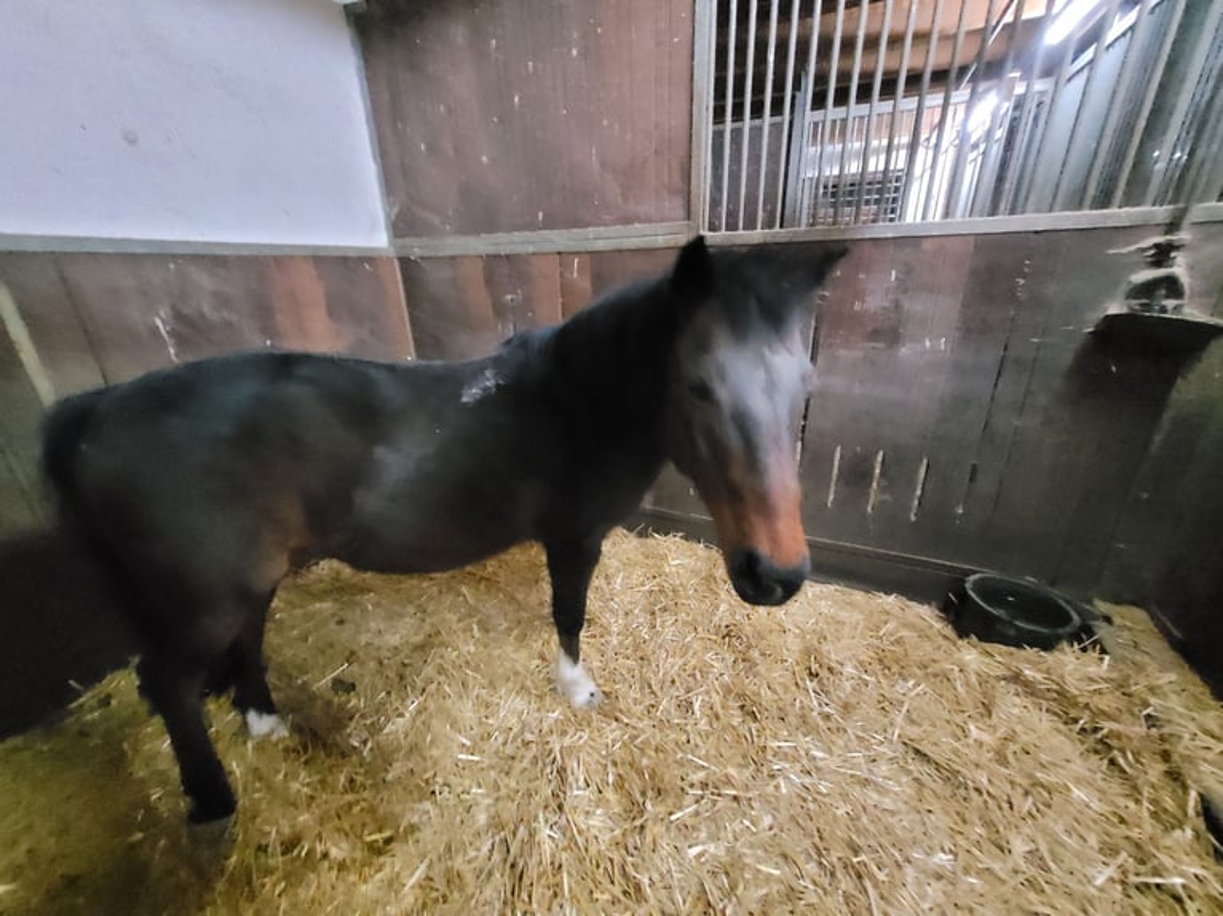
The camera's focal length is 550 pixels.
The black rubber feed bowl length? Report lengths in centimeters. 40
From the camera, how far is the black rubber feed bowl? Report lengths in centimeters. 175
